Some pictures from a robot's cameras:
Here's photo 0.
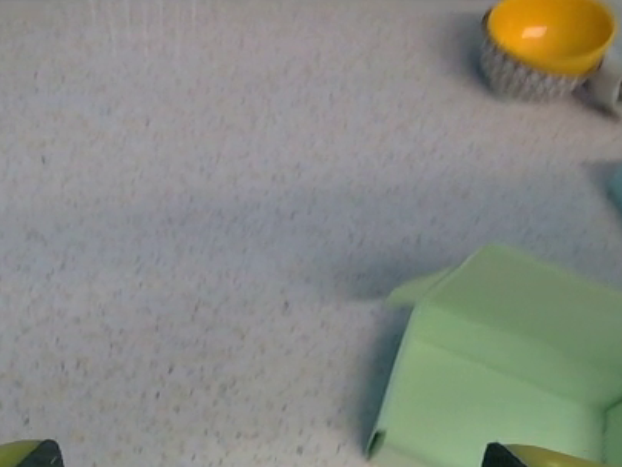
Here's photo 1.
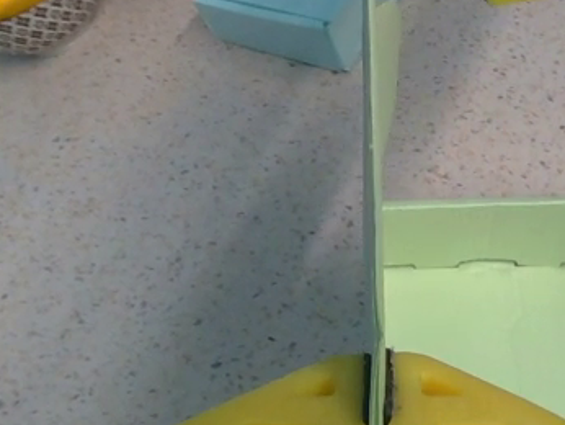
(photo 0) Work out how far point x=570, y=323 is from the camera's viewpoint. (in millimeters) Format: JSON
{"value_mm": 335}
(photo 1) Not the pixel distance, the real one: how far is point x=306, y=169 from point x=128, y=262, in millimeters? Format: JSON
{"value_mm": 113}
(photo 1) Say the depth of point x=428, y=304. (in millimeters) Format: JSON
{"value_mm": 279}
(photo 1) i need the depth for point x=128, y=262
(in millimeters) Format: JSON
{"value_mm": 376}
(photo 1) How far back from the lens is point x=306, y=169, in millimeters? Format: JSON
{"value_mm": 369}
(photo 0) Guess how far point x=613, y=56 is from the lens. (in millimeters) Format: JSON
{"value_mm": 613}
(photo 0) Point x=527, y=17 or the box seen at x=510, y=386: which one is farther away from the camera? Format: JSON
{"value": "point x=527, y=17"}
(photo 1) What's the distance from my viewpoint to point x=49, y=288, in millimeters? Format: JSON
{"value_mm": 384}
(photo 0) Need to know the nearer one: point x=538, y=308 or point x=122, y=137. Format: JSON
{"value": "point x=538, y=308"}
